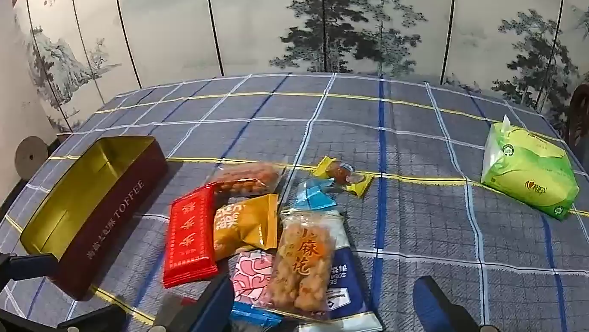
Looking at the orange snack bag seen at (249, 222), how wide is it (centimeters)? The orange snack bag seen at (249, 222): about 4.2cm.
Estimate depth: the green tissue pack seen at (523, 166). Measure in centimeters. I'd say 24.3cm.
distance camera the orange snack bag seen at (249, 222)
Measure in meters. The orange snack bag seen at (249, 222) sits about 0.225m away.
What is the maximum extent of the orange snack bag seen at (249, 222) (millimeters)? It's about 61mm long.
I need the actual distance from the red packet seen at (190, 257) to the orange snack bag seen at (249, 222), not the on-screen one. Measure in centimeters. roughly 6.5cm
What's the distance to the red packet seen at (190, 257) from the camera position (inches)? I'd say 8.4in.
